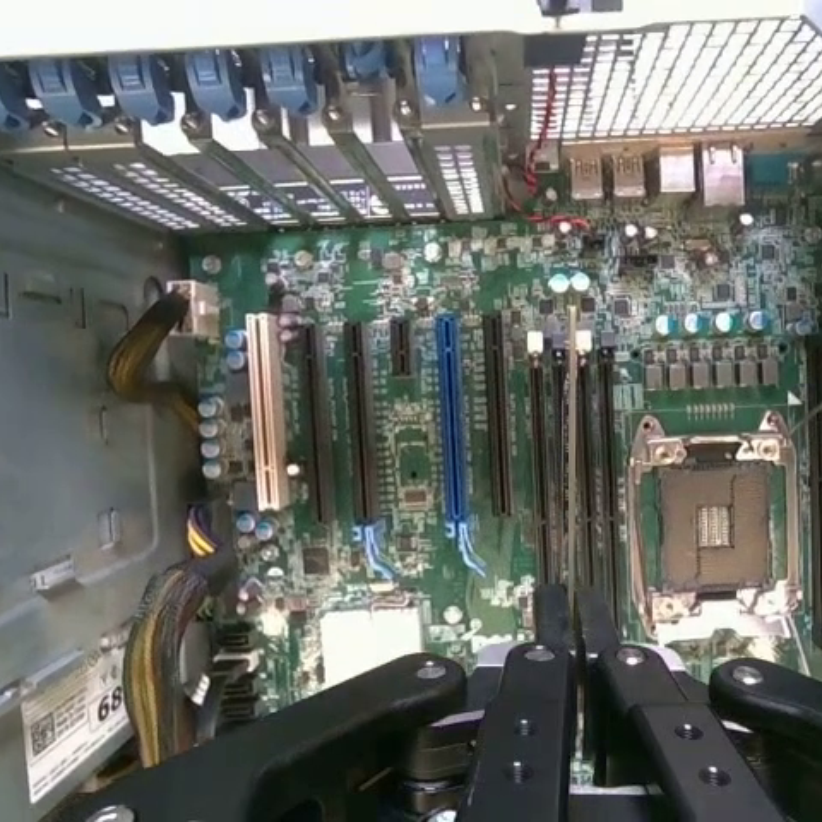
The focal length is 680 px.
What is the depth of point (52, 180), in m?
0.21
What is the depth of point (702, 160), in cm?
26.8
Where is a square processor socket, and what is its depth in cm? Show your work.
Position in the image: (716, 547)
Opposite edges: (715, 469), (718, 592)
Size in pixels = √((718 - 715)² + (592 - 469)²) = 123 px
Actual size ≈ 5.6 cm
Distance = focal length · actual size / size in pixels = 680 · 5.6 / 123 = 31.0 cm
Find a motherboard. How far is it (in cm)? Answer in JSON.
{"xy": [641, 398], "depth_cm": 30.2}
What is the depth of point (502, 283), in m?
0.30
